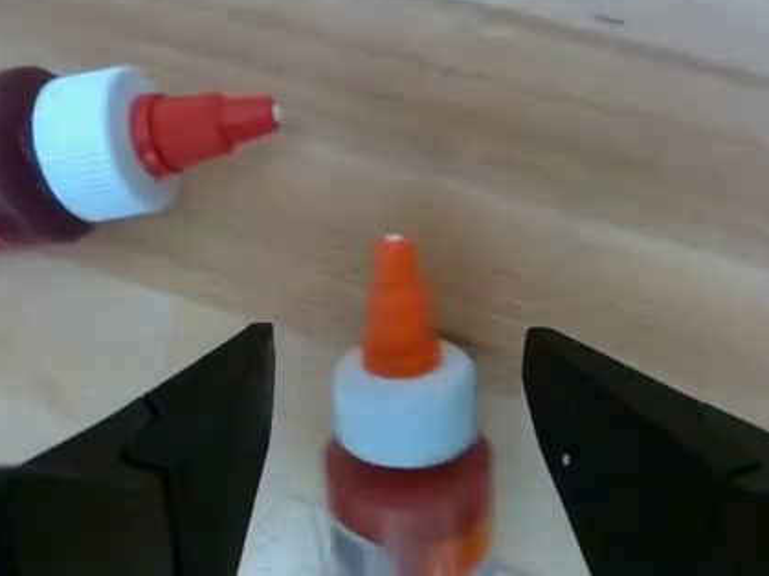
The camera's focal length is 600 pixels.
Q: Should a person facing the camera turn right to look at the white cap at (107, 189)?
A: Yes.
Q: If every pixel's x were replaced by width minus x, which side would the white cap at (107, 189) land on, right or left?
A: Right.
